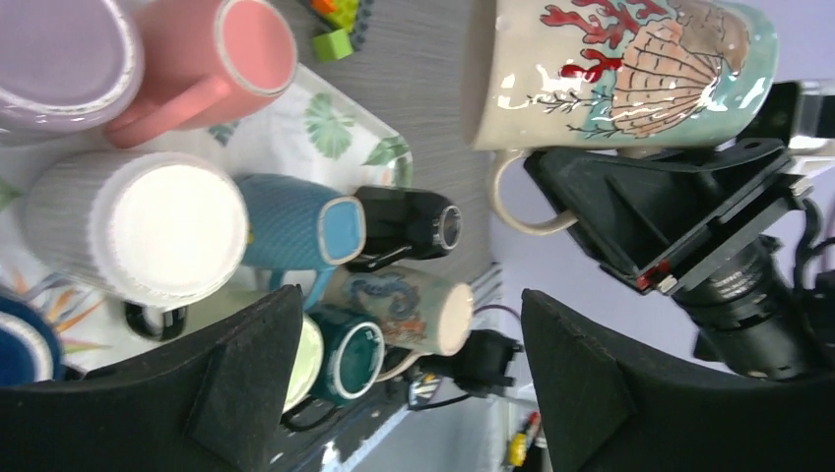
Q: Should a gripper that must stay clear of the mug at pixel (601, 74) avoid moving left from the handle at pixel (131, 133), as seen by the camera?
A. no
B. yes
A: A
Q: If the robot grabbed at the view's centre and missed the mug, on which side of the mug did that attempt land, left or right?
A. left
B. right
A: A
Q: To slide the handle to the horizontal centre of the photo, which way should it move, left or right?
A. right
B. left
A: A
